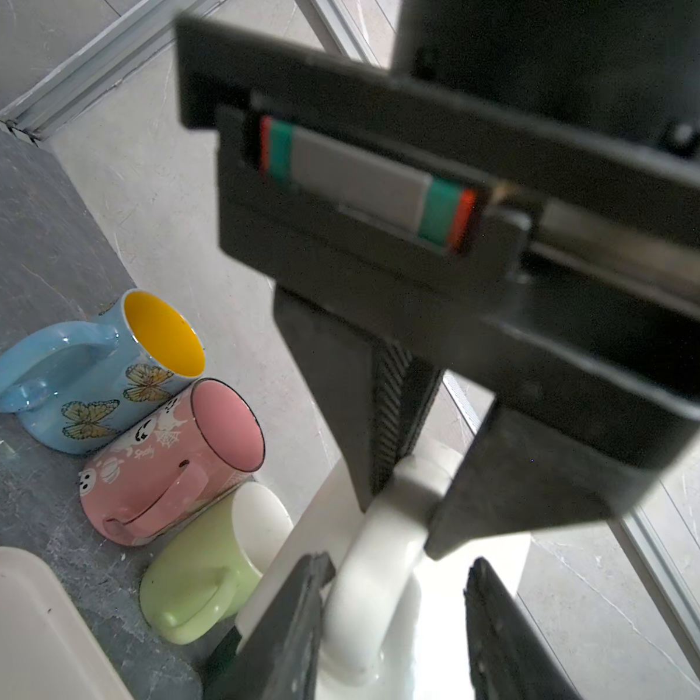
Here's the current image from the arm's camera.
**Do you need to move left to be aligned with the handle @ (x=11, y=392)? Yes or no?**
yes

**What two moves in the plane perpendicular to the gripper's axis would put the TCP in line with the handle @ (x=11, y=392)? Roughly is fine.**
0.26 meters left, 0.05 meters down

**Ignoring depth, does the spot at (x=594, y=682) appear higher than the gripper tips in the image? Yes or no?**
no

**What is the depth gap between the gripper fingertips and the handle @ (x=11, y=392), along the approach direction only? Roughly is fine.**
0.16 meters

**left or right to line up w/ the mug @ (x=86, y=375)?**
left

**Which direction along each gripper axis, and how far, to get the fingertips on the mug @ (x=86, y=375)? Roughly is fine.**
0.23 meters left, 0.05 meters down, 0.18 meters forward

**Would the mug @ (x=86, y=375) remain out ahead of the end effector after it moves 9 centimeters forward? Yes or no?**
yes

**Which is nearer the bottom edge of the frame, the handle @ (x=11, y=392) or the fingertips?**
the fingertips

